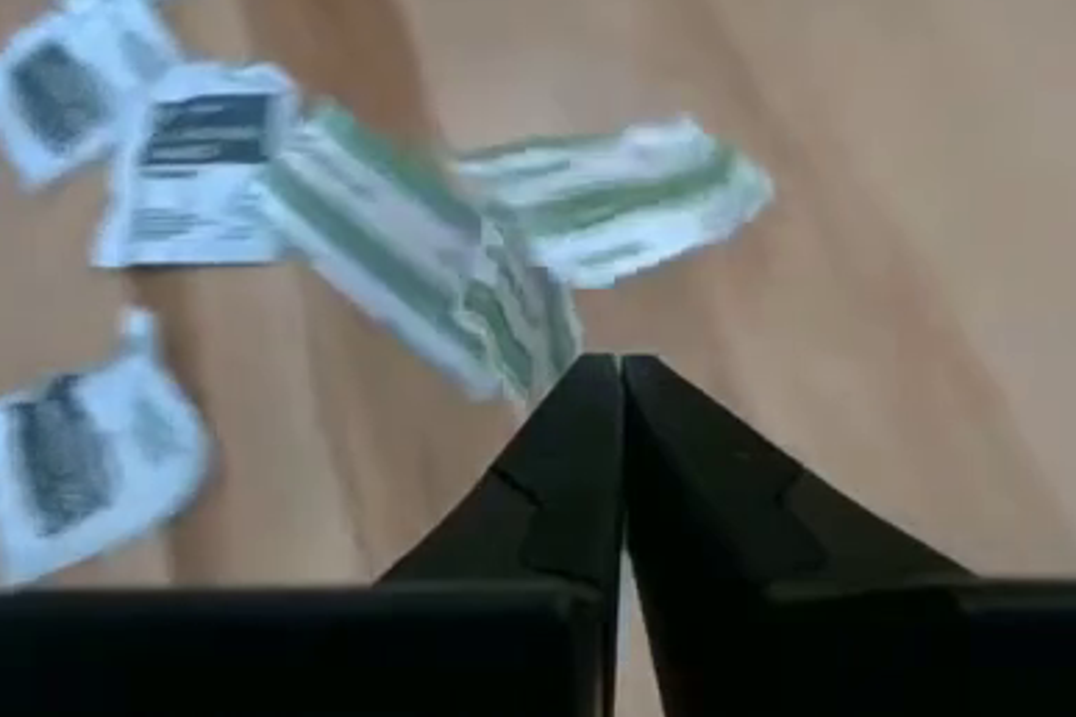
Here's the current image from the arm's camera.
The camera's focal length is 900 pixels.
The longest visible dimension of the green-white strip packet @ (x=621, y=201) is 6 centimeters.
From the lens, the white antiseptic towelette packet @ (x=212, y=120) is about 24 centimeters away.
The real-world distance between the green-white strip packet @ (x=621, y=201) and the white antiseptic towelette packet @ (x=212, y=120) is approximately 11 centimeters.
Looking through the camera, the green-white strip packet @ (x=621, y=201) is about 21 centimeters away.
